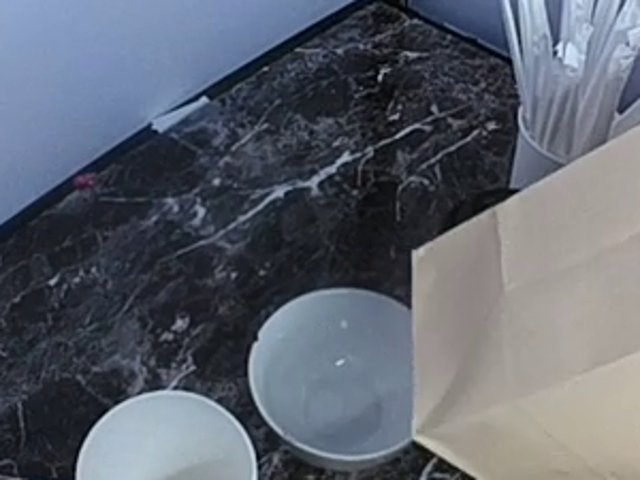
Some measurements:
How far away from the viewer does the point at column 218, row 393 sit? I'd say 48 centimetres.
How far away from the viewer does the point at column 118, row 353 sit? I'd say 50 centimetres.
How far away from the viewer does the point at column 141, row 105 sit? I'd say 66 centimetres.
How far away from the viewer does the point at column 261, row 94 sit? I'd say 69 centimetres.
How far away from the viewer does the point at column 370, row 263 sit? I'd say 56 centimetres.
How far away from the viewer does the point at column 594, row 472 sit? I'd say 31 centimetres.
